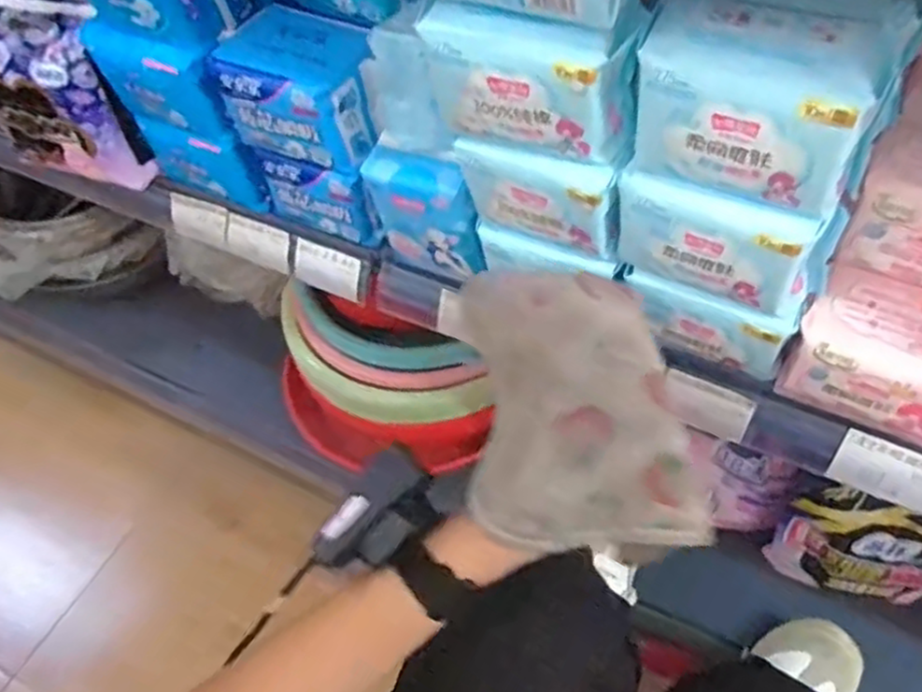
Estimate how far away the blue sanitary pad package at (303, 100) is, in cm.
54.8
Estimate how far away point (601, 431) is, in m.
0.35
